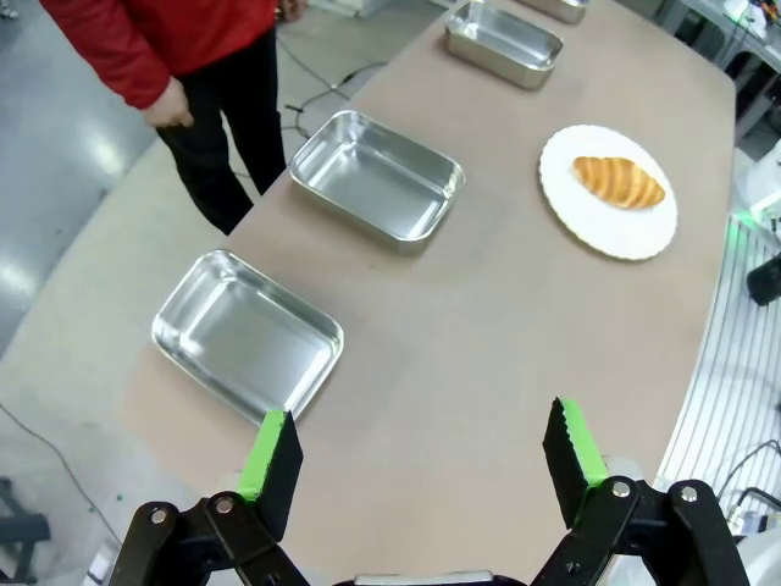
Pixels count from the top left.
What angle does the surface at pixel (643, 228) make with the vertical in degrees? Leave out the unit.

83

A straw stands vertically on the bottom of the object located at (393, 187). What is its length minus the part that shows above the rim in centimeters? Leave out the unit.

5.1

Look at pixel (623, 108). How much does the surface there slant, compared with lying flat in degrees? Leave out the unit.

0

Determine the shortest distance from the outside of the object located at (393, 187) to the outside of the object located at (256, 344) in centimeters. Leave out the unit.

10.0

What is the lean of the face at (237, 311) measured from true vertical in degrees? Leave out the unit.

84

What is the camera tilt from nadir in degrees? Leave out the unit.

20

